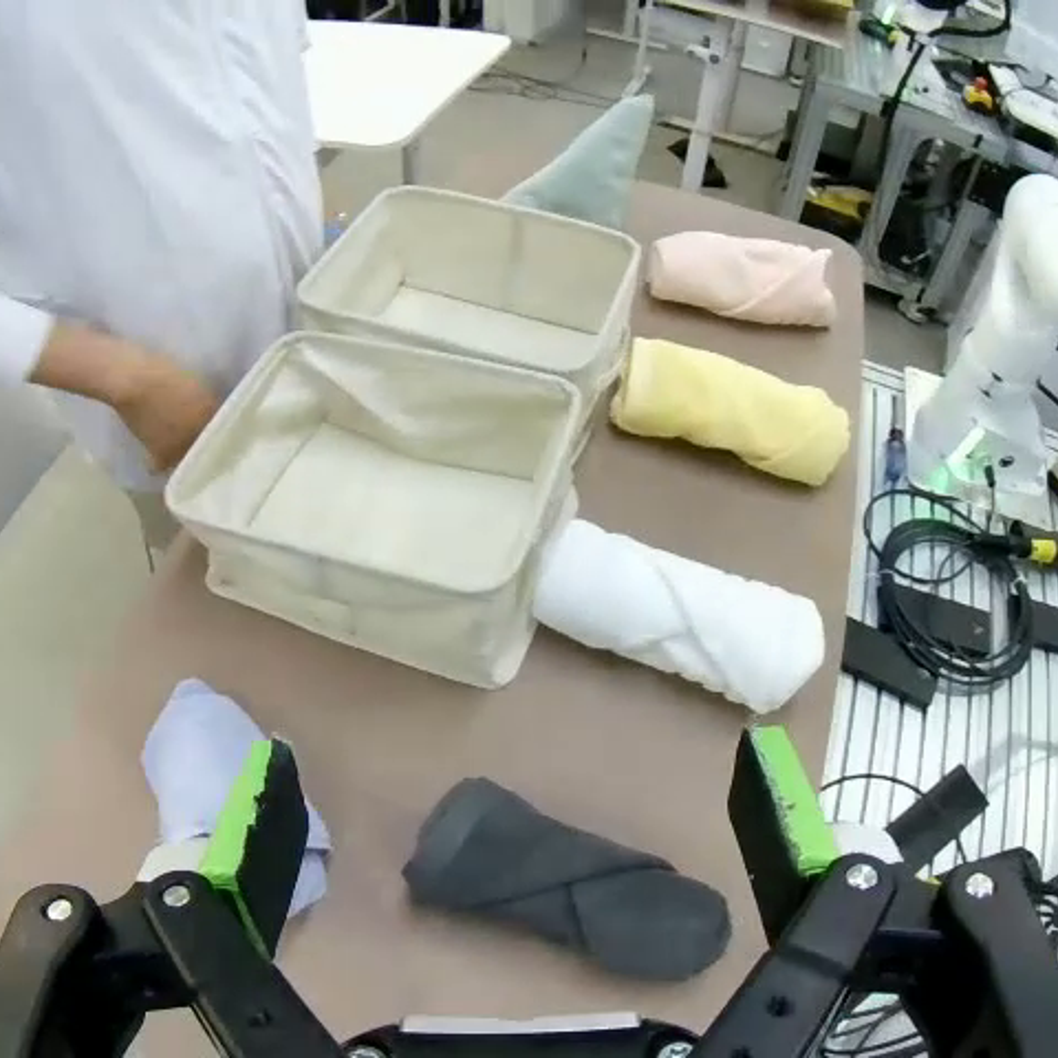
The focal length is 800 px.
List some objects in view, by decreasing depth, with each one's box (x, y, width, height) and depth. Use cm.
- white table: [306, 20, 205, 163]; 125.6 cm
- light green cloth: [505, 95, 150, 134]; 88.6 cm
- beige fabric storage bin: [298, 187, 343, 227]; 85.9 cm
- pink rolled towel: [648, 231, 187, 97]; 83.3 cm
- beige fabric storage bin: [165, 333, 415, 355]; 71.4 cm
- yellow rolled towel: [611, 339, 240, 146]; 70.6 cm
- white rolled towel: [536, 520, 288, 194]; 57.0 cm
- dark gray rolled towel: [403, 778, 329, 203]; 48.2 cm

